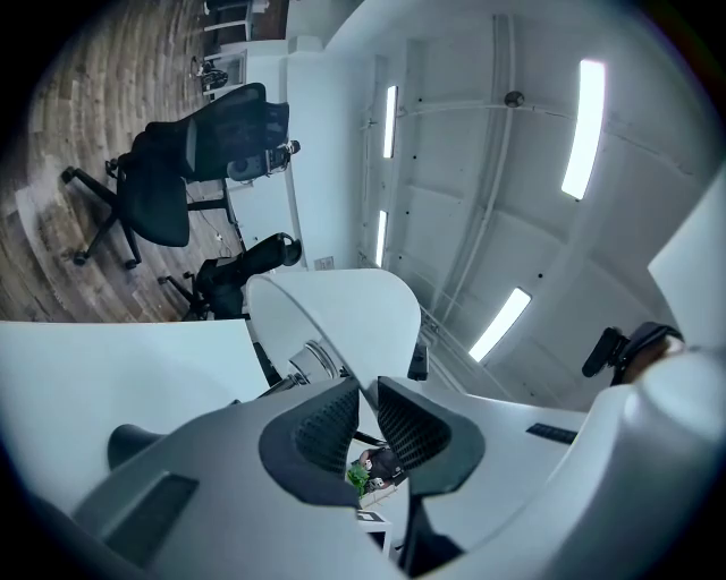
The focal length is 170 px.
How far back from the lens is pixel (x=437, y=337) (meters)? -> About 3.08 metres.
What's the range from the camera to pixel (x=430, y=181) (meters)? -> About 2.64 metres.
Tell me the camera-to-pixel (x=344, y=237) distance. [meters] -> About 4.40 metres.
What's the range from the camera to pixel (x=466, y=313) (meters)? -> About 2.86 metres.
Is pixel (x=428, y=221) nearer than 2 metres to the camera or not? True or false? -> False.
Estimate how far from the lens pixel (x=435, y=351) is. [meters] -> About 3.09 metres.
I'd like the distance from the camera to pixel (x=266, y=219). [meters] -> About 3.34 metres.
